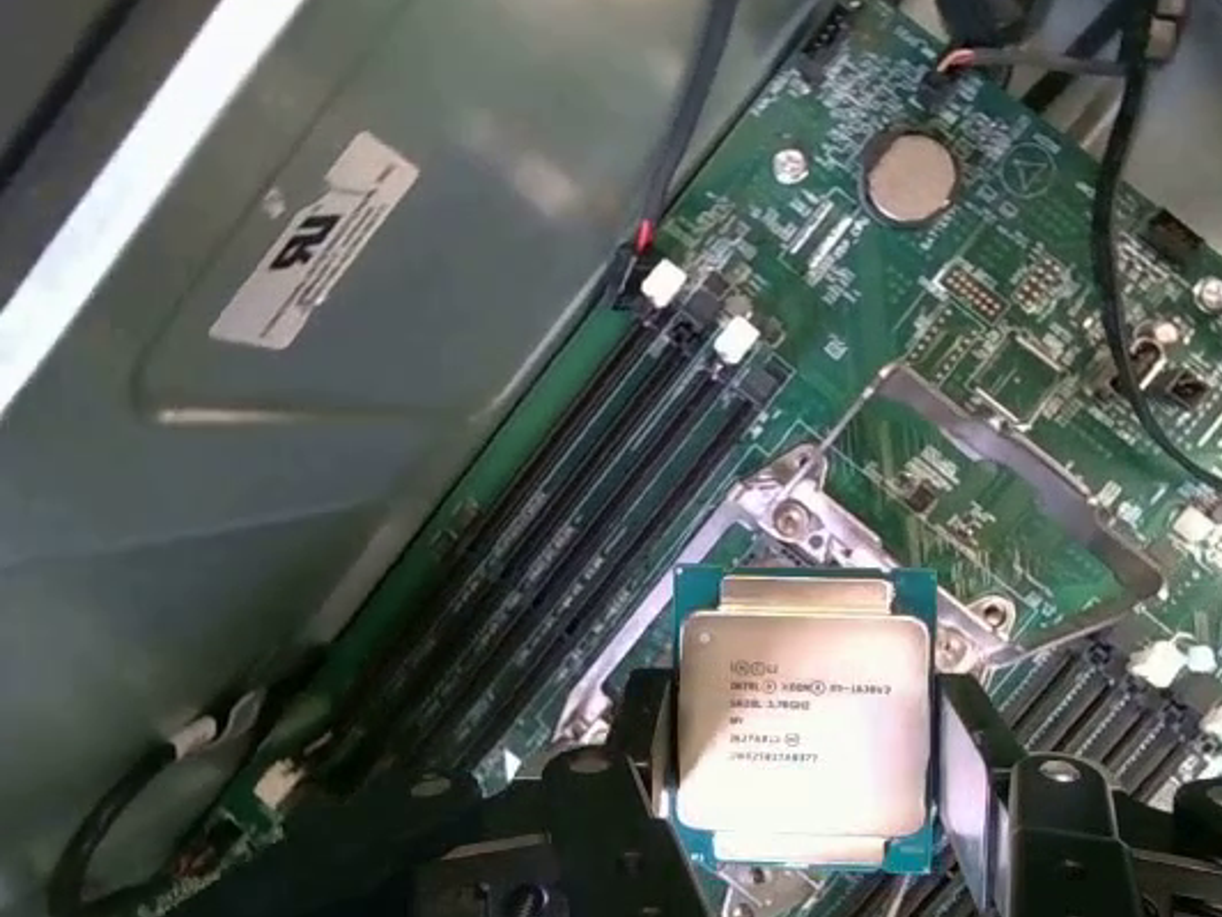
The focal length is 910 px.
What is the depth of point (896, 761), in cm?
13.9
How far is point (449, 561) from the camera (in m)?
0.221
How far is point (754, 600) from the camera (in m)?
0.148
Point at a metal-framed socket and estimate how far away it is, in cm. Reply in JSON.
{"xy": [809, 515], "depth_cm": 20.7}
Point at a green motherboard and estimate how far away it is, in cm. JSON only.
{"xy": [1011, 371], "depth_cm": 21.0}
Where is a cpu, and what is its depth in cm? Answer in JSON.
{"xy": [805, 706], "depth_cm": 14.1}
